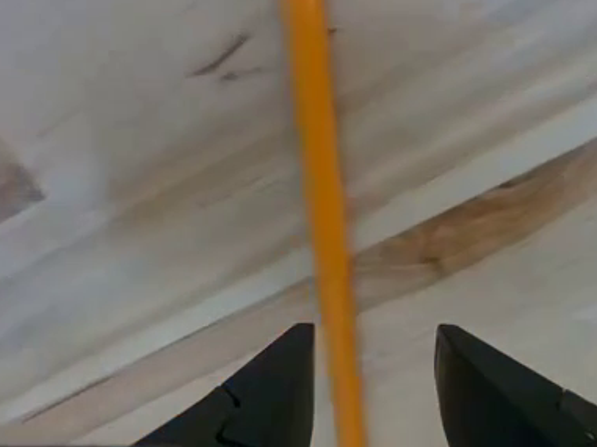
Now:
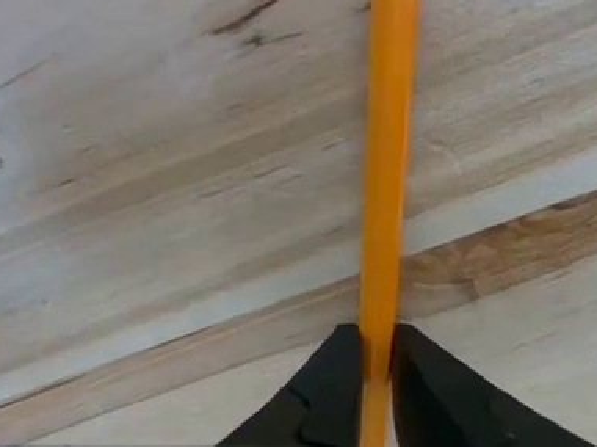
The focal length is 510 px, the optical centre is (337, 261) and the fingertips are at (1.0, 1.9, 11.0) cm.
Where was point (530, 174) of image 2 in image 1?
[466, 164]
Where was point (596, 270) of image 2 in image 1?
[552, 238]
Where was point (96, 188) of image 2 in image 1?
[118, 208]
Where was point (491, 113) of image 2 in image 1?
[421, 117]
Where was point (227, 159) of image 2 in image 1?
[218, 174]
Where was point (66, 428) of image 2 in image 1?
[111, 421]
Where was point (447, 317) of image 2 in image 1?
[423, 295]
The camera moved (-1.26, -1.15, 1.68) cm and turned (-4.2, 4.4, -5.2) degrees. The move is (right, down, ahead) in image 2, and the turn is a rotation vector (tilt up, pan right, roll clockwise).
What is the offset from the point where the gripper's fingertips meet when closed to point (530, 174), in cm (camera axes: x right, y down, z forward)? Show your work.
Match in image 1: (466, 164)
Lens distortion: small
Corrected for the turn = (466, 164) rotated by (4.2, -4.4, 5.2) degrees = (437, 137)
Shift in x = 437 - 530 = -93 px
Pixels from centre = 437 - 337 = 100 px
Depth = (focal length × move right - pixels from centre × move ahead) / shift = (510 × (-1.26) - 100 × 1.68) / (-93) = (-642.6 - 168) / (-93) = -810.6 / (-93) = 8.7 cm
Right of the camera = (x - centre x) × depth / focal length = (530 - 337) × 8.7 / 510 = 3.3 cm
Down from the camera = (y - centre y) × depth / focal length = (174 - 261) × 8.7 / 510 = -1.5 cm
Offset = (right, down, depth) - fingertips = (3.3, -1.5, 8.7) - (1.0, 1.9, 11.0) = (2.3, -3.4, -2.3) cm
Between the fingers? no
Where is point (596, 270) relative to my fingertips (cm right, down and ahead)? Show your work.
Match in image 1: (552, 238)
Lens distortion: small
Corrected for the turn = (552, 238) rotated by (4.2, -4.4, 5.2) degrees = (511, 219)
Shift in x = 511 - 596 = -85 px
Pixels from centre = 511 - 337 = 174 px
Depth = (focal length × move right - pixels from centre × move ahead) / shift = (510 × (-1.26) - 174 × 1.68) / (-85) = (-642.6 - 292.32) / (-85) = -934.92 / (-85) = 11.0 cm
Right of the camera = (x - centre x) × depth / focal length = (596 - 337) × 11.0 / 510 = 5.6 cm
Down from the camera = (y - centre y) × depth / focal length = (270 - 261) × 11.0 / 510 = 0.2 cm
Offset = (right, down, depth) - fingertips = (5.6, 0.2, 11.0) - (1.0, 1.9, 11.0) = (4.6, -1.7, 0.0) cm
Between the fingers? maybe
